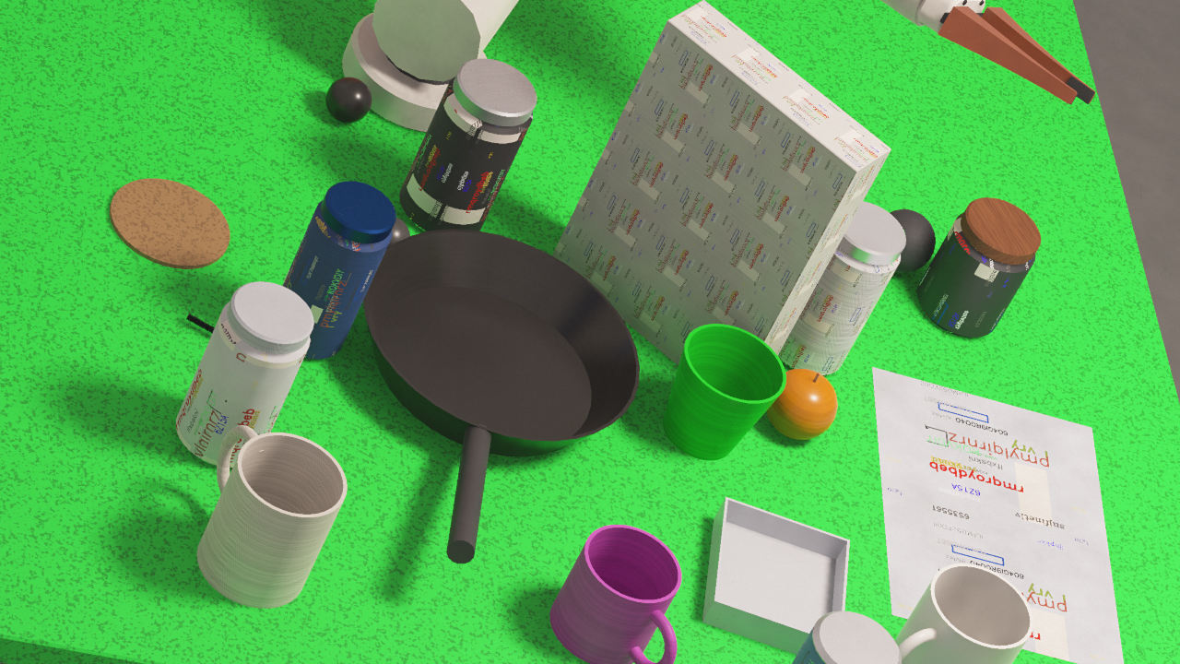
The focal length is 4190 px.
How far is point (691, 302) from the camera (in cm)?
350.3
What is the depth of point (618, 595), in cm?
319.8
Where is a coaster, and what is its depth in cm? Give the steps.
Location: (170, 223)
Opposite edges: (115, 196), (224, 251)
Apparent size = sqrt((224 - 115)**2 + (251 - 196)**2) = 122 px
Physical size ~ 10.0 cm
Depth = focal length * physical size / apparent size = 4190 * 10.0 / 122 = 343.4 cm
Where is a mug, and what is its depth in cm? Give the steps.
Location: (618, 598)
Opposite edges: (560, 590), (672, 599)
Apparent size = sqrt((672 - 560)**2 + (599 - 590)**2) = 112 px
Physical size ~ 9.0 cm
Depth = focal length * physical size / apparent size = 4190 * 9.0 / 112 = 336.7 cm
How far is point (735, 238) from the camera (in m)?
3.449
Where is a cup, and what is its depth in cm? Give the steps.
Location: (721, 390)
Opposite edges: (707, 459), (745, 330)
Apparent size = sqrt((745 - 707)**2 + (459 - 330)**2) = 134 px
Physical size ~ 11.2 cm
Depth = focal length * physical size / apparent size = 4190 * 11.2 / 134 = 350.2 cm
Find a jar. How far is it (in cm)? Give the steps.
Location: (979, 267)
Opposite edges: (944, 328), (1015, 205)
Apparent size = sqrt((1015 - 944)**2 + (328 - 205)**2) = 142 px
Physical size ~ 12.5 cm
Depth = focal length * physical size / apparent size = 4190 * 12.5 / 142 = 368.8 cm
